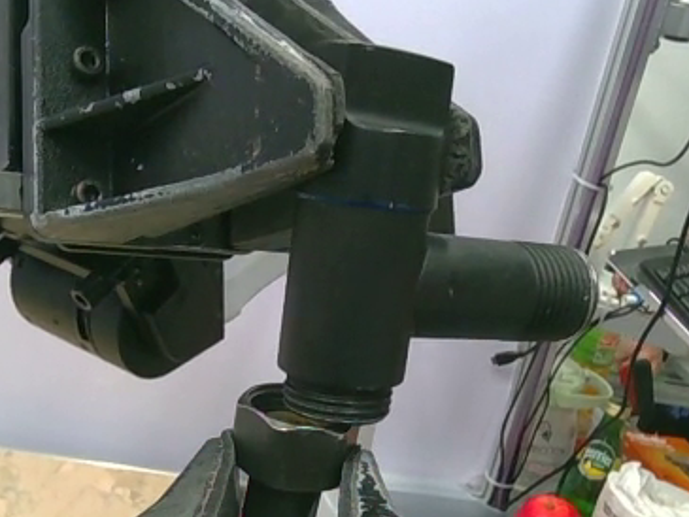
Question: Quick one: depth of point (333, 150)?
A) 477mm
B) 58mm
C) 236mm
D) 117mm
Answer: D

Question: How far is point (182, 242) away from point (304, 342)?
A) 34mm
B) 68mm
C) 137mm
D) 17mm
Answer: B

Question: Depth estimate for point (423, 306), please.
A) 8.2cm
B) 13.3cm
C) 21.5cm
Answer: B

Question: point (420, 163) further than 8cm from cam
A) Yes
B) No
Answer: A

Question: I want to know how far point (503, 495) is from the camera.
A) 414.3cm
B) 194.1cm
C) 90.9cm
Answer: C

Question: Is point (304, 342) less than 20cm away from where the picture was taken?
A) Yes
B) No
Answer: A

